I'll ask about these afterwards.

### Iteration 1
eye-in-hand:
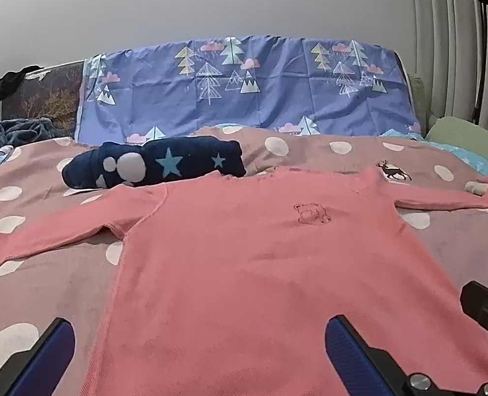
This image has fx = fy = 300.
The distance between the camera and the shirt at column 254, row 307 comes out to 267 mm.
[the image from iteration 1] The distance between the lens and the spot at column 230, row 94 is 1177 mm.
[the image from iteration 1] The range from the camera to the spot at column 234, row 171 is 591 mm.

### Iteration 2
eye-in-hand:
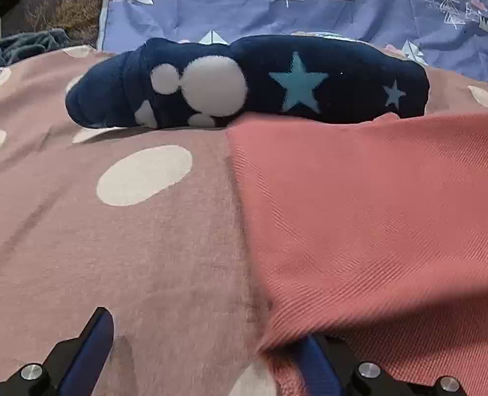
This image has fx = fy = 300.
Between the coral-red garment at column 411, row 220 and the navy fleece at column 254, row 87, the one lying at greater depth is the navy fleece.
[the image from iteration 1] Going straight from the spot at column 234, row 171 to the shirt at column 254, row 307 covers 359 mm.
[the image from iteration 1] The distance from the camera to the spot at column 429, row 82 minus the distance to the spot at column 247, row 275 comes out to 1095 mm.
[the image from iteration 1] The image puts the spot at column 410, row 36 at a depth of 1389 mm.
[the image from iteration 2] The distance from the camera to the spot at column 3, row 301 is 124 mm.
